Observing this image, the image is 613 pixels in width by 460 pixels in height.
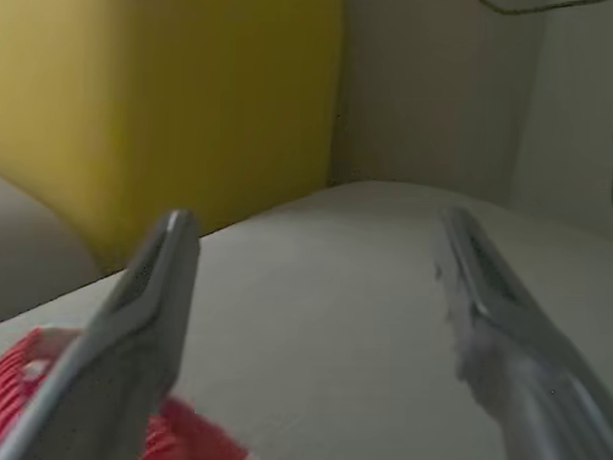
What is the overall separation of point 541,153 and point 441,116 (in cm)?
25.8

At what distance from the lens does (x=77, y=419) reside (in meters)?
0.070

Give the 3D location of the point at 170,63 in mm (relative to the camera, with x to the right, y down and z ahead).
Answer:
(-121, -147, 514)

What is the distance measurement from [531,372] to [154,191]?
1.686 ft

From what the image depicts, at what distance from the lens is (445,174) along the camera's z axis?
0.667 meters

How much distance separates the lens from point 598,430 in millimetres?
67

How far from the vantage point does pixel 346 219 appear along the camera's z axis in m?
0.534

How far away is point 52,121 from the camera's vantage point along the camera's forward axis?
56.3 cm

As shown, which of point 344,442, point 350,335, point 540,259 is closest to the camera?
point 344,442

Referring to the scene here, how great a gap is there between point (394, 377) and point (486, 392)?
27.5cm

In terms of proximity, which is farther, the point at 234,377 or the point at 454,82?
the point at 454,82

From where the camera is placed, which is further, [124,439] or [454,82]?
[454,82]

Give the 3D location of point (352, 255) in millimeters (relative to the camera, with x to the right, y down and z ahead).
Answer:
(35, 18, 473)

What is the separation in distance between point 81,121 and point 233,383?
12.39 inches

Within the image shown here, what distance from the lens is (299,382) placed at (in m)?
0.343

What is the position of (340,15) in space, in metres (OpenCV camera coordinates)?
(0.037, -0.238, 0.638)

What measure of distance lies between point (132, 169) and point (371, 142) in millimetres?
291

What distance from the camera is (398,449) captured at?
0.307 meters

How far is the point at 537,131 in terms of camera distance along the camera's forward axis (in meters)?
0.819

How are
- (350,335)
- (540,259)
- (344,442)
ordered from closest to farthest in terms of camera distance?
(344,442), (350,335), (540,259)

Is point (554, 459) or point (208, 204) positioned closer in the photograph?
point (554, 459)

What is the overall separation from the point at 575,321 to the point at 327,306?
0.168 m

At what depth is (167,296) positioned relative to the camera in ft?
0.283
